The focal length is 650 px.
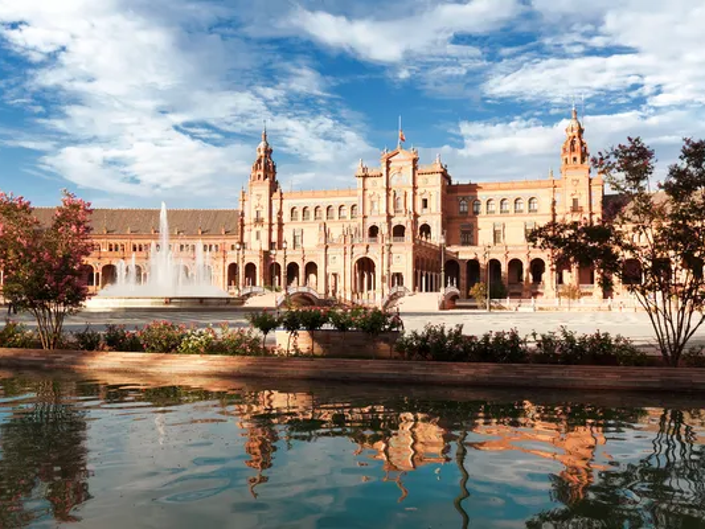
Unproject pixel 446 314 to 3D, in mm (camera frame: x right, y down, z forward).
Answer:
(7087, 3749, 48911)

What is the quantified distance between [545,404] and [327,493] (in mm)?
6179

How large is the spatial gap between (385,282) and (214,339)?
174ft

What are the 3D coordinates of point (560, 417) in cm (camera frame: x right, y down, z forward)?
(342, 252, 1070)

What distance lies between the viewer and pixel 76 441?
9.00 metres

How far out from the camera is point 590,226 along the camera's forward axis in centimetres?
1481

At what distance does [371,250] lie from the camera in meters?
71.3

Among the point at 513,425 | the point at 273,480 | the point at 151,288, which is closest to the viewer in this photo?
the point at 273,480

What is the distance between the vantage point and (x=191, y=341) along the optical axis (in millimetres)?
16416

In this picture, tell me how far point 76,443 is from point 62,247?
36.1ft

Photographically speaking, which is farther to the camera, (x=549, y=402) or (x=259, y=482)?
(x=549, y=402)

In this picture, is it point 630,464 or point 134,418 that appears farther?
point 134,418

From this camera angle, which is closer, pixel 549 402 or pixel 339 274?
pixel 549 402

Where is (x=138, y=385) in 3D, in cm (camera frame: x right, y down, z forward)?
(-458, 259, 1377)

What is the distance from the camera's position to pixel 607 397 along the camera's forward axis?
1241 cm

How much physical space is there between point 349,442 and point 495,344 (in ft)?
22.0

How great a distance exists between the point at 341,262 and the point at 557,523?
6588cm

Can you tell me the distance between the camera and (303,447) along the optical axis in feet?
28.7

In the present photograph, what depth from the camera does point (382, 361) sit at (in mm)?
14413

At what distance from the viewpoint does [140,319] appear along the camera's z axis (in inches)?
1363

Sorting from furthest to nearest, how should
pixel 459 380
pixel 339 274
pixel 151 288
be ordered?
1. pixel 339 274
2. pixel 151 288
3. pixel 459 380

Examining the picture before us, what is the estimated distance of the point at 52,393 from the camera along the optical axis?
42.0 feet

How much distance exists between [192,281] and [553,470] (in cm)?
5545
